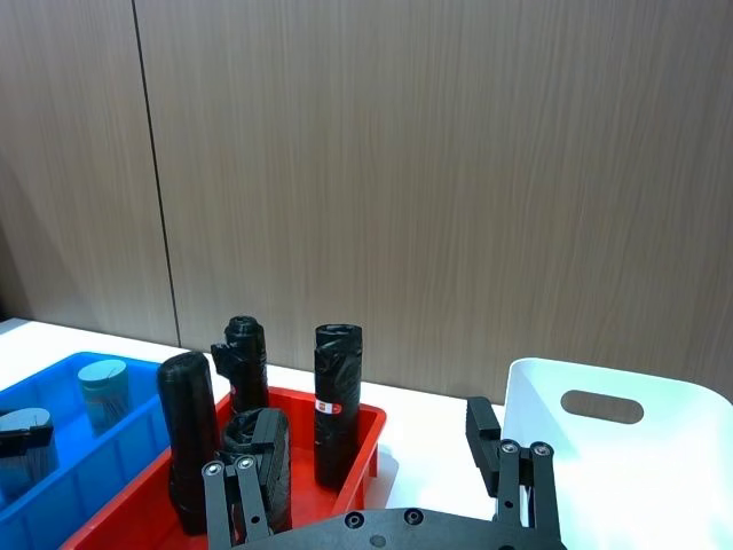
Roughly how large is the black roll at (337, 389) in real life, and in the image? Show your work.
True span ≈ 16.3 cm
Edge pixels: (337, 324), (337, 488)
Apparent span = 488 - 324 = 164 px
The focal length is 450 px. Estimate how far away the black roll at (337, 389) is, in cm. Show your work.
Depth = focal length · true span / apparent span = 450 · 16.3 / 164 = 44.7 cm
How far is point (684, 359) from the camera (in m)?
0.510
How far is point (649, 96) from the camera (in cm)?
44.6
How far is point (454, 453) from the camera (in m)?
0.508
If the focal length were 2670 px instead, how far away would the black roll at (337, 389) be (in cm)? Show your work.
Depth = focal length · true span / apparent span = 2670 · 16.3 / 164 = 265.4 cm
